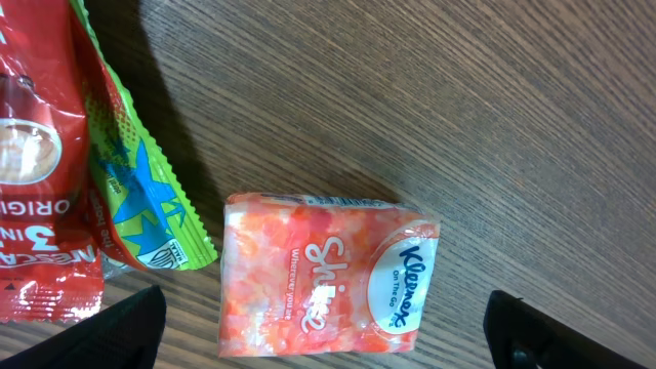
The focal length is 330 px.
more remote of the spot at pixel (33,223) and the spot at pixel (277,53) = the spot at pixel (277,53)
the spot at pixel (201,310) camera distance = 14 cm
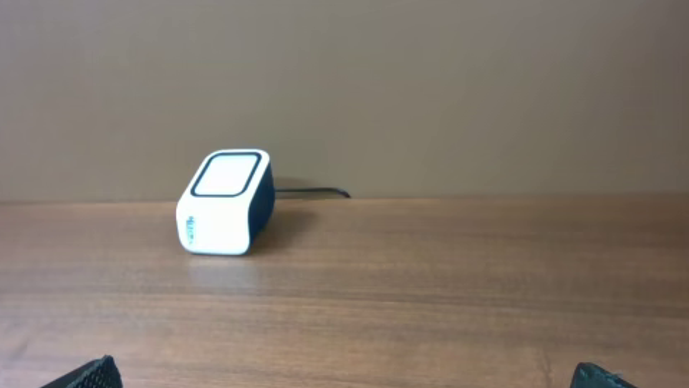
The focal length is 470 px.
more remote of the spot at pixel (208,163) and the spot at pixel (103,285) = the spot at pixel (208,163)
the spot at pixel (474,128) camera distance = 58 cm
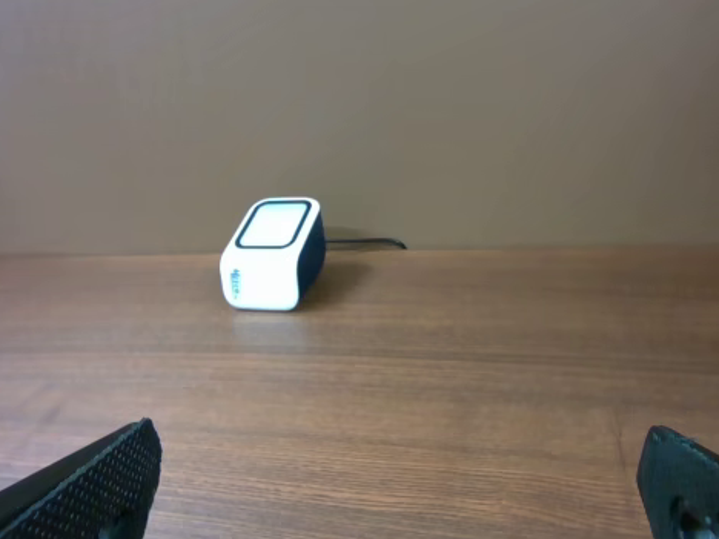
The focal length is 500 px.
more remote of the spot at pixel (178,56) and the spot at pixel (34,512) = the spot at pixel (178,56)
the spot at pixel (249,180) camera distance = 65 cm
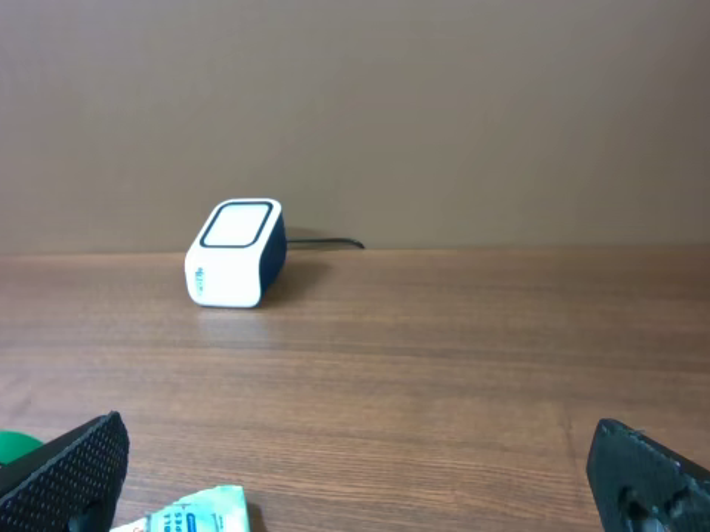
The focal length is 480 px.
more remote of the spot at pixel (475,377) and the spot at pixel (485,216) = the spot at pixel (485,216)
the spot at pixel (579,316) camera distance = 45 cm
